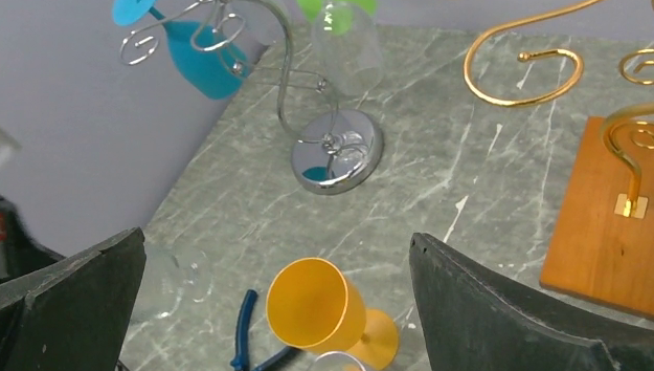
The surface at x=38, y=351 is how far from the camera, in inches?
3.3 in or so.
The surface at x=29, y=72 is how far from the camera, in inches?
24.4 in or so.
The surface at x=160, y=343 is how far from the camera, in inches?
26.2 in or so.
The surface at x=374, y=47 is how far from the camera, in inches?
19.2 in or so.
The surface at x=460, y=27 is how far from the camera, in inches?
28.9 in or so.
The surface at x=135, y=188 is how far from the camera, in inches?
31.6 in or so.
